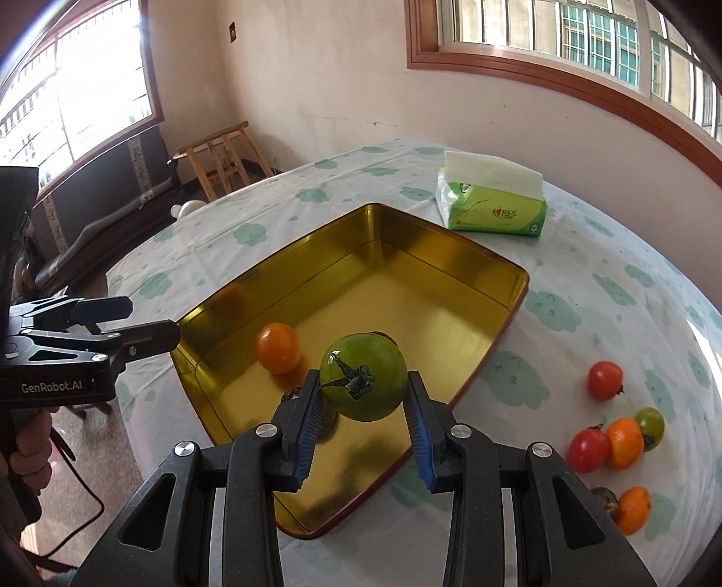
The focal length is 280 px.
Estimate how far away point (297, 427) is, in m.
0.079
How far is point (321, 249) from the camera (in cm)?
25.9
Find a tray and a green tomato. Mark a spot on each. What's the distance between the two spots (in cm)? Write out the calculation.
Tray: at (379, 267), depth ≈ 27.5 cm
Green tomato: at (364, 374), depth ≈ 10.0 cm
Gap across the image ≈ 6.5 cm
Depth gap = 27.5 - 10.0 = 17.5 cm
Straight-line distance = √(gap across the image² + depth gap²) = √(6.5² + 17.5²) = 18.7 cm
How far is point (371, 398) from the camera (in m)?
0.101
